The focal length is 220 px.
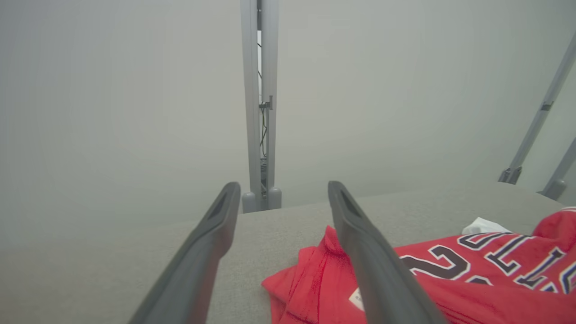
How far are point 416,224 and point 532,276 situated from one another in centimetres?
13.9

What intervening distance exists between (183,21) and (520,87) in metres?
1.001

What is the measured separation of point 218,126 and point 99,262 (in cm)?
34.7

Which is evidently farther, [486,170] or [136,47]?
[486,170]

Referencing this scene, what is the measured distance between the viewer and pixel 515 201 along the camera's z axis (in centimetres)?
40.5

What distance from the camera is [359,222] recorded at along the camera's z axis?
8.0cm

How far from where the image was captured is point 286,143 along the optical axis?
598 mm

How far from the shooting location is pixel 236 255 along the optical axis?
0.271m

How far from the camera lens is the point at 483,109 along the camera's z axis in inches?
27.32

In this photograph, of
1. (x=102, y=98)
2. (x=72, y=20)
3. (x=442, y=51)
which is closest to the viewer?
(x=72, y=20)

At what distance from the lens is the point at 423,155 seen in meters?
0.726

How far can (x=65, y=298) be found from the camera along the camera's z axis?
21.3 centimetres

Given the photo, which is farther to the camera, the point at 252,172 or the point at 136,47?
the point at 252,172

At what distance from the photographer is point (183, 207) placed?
601 millimetres

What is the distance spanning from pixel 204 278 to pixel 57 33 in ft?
1.864

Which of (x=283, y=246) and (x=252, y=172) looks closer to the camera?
(x=283, y=246)

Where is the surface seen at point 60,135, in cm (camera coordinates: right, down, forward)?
(-47.9, -7.5, 44.7)

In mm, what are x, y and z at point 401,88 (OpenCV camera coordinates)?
(307, -225, 597)

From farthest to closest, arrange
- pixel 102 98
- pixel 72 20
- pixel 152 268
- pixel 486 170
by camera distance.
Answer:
1. pixel 486 170
2. pixel 102 98
3. pixel 72 20
4. pixel 152 268

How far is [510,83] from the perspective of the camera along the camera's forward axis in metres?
0.670

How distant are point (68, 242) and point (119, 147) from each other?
25.9 centimetres

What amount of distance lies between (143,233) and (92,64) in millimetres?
349

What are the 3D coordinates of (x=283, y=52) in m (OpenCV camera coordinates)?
(-0.010, -0.263, 0.490)
